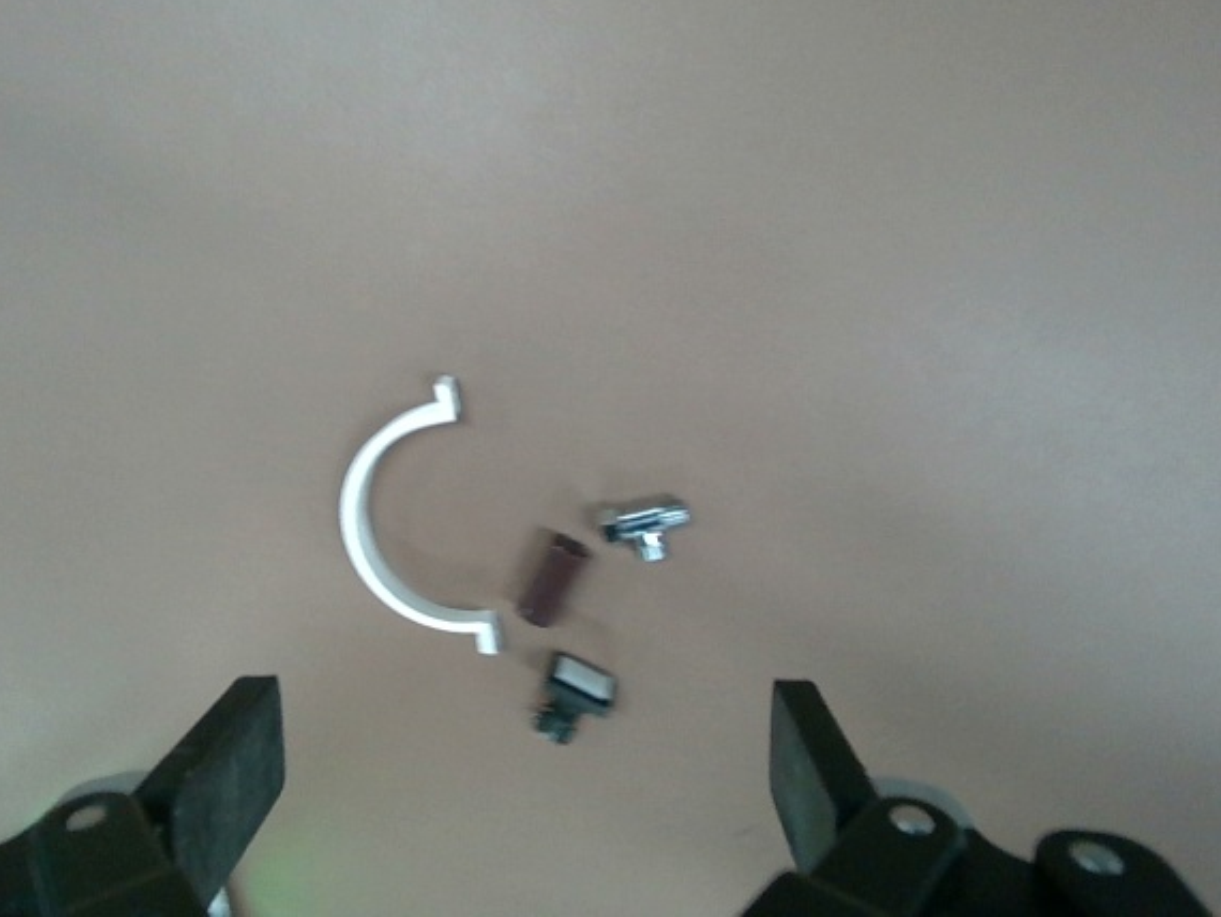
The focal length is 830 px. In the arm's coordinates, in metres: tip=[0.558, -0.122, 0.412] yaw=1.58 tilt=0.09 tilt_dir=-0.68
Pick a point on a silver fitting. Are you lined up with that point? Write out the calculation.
Silver fitting: pixel (641, 521)
Where the gripper would land: (599, 404)
Offset right in the picture ≈ 0.027 m
Offset up in the picture ≈ -0.078 m
Picture right, in the arm's axes = (cos(yaw), sin(yaw)) = (cos(1.58), sin(1.58)) = (-0.009, 1.000)
Picture up, in the arm's axes = (-sin(yaw), cos(yaw)) = (-1.000, -0.009)
Move = offset right · picture right + offset up · picture up = 0.027 · (-0.009, 1.000) + (-0.078) · (-1.000, -0.009) = (0.078, 0.028) m
New position = tip + move = (0.558, -0.122) + (0.078, 0.028) = (0.636, -0.094) m
Length of the move = √(0.078² + 0.028²) = 0.083 m
Lined up (within 0.02 m)? 0.083 ≥ 0.02, so no
